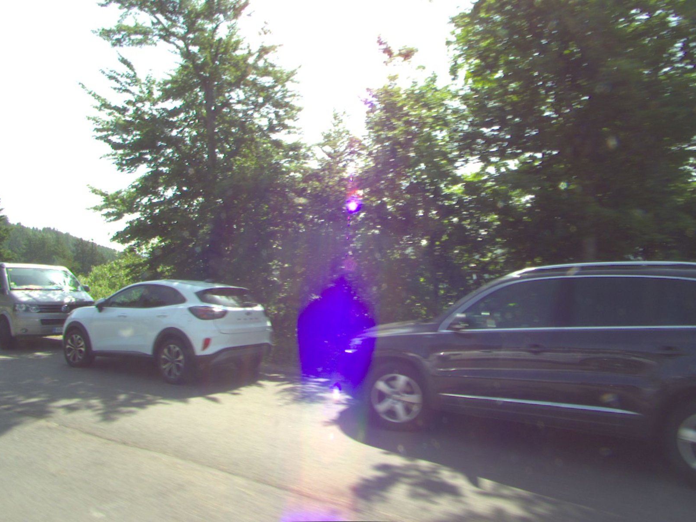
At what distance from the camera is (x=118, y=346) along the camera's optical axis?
22.7 ft

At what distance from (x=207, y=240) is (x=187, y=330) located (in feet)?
13.4

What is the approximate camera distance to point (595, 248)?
23.4ft

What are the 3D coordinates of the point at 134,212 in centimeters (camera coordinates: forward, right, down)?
(1231, -620, -137)

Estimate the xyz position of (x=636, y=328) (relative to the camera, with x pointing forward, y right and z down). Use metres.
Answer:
(3.47, 2.32, 0.52)

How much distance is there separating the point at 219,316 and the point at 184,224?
427cm

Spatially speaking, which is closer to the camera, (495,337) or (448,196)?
(495,337)

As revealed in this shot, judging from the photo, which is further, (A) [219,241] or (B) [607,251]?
(A) [219,241]

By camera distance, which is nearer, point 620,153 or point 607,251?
point 620,153

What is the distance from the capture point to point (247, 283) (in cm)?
1044

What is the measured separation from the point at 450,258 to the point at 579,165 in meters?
2.35

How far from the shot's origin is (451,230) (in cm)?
644

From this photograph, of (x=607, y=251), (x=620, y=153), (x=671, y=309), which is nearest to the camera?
(x=671, y=309)

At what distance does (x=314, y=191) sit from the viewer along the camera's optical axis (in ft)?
36.5

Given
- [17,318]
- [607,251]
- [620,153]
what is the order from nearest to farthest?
[620,153]
[607,251]
[17,318]

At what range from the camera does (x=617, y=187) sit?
6.99 meters

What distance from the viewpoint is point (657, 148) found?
6957 millimetres

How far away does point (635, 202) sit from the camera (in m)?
6.28

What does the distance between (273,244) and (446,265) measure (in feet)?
23.7

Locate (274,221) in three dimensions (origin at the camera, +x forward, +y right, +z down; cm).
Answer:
(1047, -181, -93)

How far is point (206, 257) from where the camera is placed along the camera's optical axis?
12.1 m

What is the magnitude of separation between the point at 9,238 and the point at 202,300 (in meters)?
34.5

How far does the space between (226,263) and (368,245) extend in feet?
14.9
